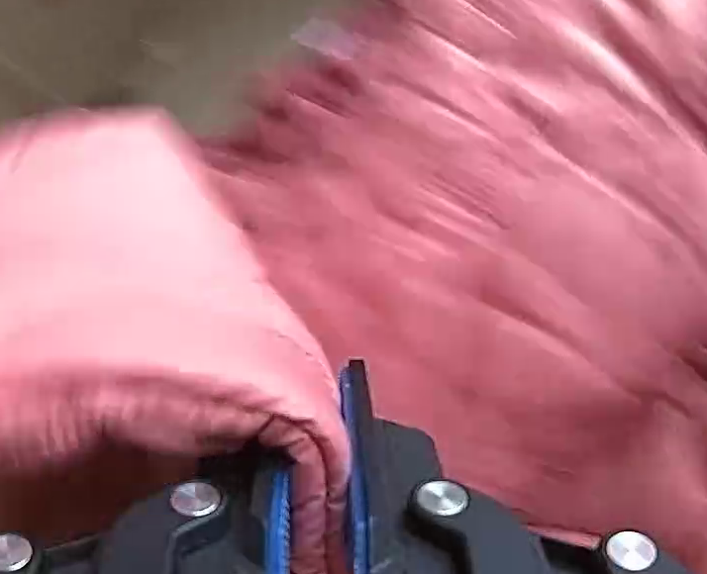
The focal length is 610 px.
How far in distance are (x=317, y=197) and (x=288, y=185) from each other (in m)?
0.02

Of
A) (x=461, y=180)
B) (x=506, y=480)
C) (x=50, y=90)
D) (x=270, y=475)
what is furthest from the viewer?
(x=50, y=90)

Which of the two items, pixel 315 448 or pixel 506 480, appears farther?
pixel 506 480

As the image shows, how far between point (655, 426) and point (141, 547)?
0.13m

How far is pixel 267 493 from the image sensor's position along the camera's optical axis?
0.08 meters

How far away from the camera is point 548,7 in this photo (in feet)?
0.72

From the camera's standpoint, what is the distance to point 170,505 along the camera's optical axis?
74mm

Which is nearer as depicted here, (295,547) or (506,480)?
(295,547)

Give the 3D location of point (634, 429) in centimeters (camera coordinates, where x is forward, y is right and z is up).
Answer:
(14.4, 7.2, -3.8)

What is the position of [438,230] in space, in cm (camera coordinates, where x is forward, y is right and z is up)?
(21.2, 3.0, 2.0)

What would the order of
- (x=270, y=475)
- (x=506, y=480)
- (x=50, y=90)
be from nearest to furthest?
(x=270, y=475) → (x=506, y=480) → (x=50, y=90)

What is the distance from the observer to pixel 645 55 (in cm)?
18.7

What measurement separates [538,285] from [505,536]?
121 millimetres

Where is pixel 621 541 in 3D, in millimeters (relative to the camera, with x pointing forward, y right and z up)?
(67, 34, -33)

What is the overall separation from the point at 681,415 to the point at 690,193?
6.6cm

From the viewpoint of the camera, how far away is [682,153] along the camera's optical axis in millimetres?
167

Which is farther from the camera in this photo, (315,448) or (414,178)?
(414,178)

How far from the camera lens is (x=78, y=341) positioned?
0.08 metres

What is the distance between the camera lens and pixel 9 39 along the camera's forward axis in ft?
2.53

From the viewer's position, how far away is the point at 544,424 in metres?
0.16

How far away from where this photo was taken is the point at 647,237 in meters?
0.17

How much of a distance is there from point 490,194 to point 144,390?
6.04 inches

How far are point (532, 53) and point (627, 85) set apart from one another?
44mm
